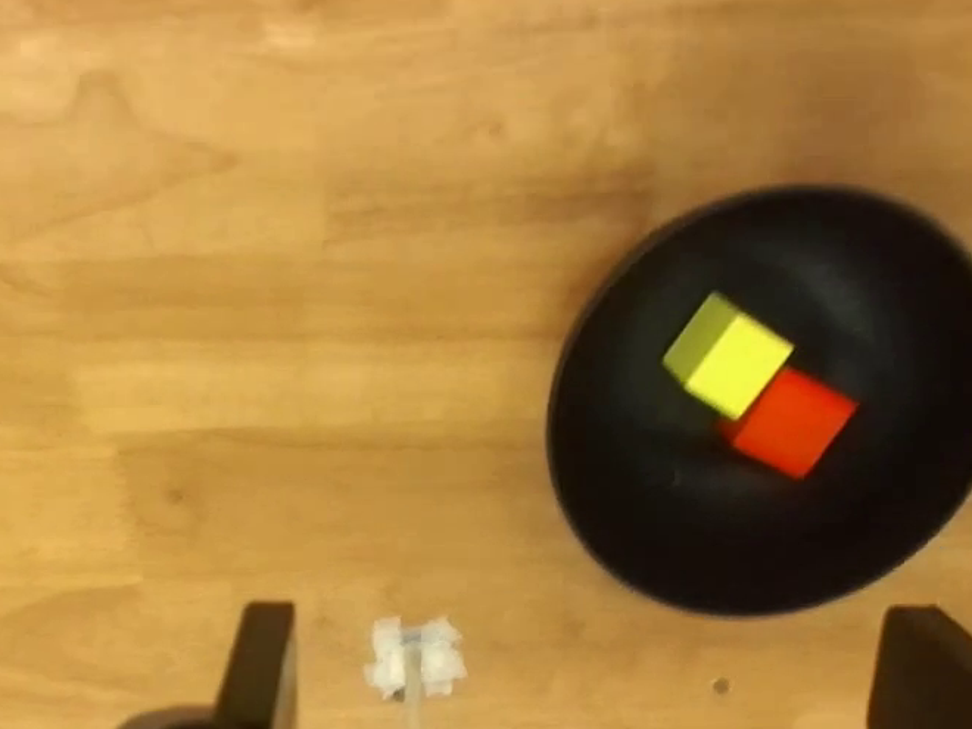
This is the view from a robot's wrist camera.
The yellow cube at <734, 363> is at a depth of 42.8 cm.
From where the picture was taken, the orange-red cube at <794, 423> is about 43.9 cm away.
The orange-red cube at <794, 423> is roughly 3.7 cm across.
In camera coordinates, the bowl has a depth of 47.2 cm.
